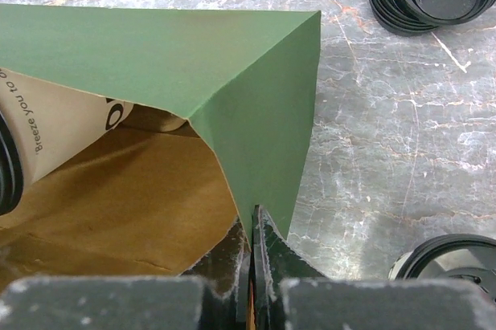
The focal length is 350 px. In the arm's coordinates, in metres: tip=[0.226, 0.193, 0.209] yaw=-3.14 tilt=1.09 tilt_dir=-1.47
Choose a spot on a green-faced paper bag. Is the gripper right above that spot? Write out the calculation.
Green-faced paper bag: pixel (129, 212)
Where the gripper would land: (294, 232)
Offset right in the image ~ -0.097 m
Offset up in the image ~ 0.009 m
Image right, in the arm's axes = (cos(yaw), sin(yaw)) = (cos(-3.14), sin(-3.14)) = (-1.000, -0.002)
Image up, in the arm's axes = (-sin(yaw), cos(yaw)) = (0.002, -1.000)
Move = offset right * image right + offset up * image up = -0.097 * (-1.000, -0.002) + 0.009 * (0.002, -1.000) = (0.097, -0.009) m
New position = tip + move = (0.226, 0.193) + (0.097, -0.009) = (0.323, 0.184) m
Distance to move = sqrt(0.097**2 + (-0.009)**2) = 0.097 m
Lined up (within 0.02 m)? 0.097 >= 0.02, so no
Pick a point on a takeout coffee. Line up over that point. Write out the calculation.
Takeout coffee: pixel (6, 124)
Where the gripper would land: (294, 232)
Offset right in the image ~ -0.099 m
Offset up in the image ~ 0.037 m
Image right, in the arm's axes = (cos(yaw), sin(yaw)) = (cos(-3.14), sin(-3.14)) = (-1.000, -0.002)
Image up, in the arm's axes = (-sin(yaw), cos(yaw)) = (0.002, -1.000)
Move = offset right * image right + offset up * image up = -0.099 * (-1.000, -0.002) + 0.037 * (0.002, -1.000) = (0.099, -0.037) m
New position = tip + move = (0.226, 0.193) + (0.099, -0.037) = (0.325, 0.156) m
Distance to move = sqrt(0.099**2 + (-0.037)**2) = 0.106 m
Lined up to begin with (within 0.02 m)? 0.106 >= 0.02, so no
